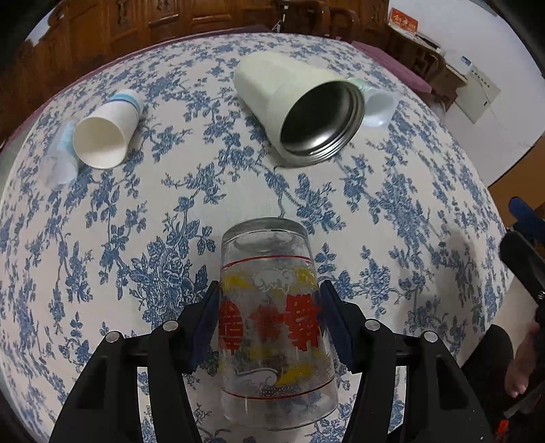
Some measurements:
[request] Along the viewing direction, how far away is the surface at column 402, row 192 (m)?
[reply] It's 0.199 metres away.
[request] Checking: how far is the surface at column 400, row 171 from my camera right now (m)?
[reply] It's about 0.213 metres away.
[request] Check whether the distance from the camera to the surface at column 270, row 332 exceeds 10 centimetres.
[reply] No.
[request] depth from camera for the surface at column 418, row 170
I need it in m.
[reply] 0.219 metres from the camera.
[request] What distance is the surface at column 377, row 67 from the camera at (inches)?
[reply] The depth is 14.8 inches.
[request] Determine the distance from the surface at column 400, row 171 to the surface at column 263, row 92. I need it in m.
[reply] Estimated: 0.181 metres.
